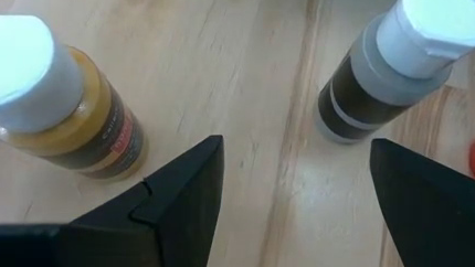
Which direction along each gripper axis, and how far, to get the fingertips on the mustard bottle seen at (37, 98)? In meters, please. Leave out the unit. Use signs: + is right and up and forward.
-0.066, +0.024, -0.017
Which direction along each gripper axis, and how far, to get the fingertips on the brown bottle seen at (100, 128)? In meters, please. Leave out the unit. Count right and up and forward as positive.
-0.064, +0.004, +0.008
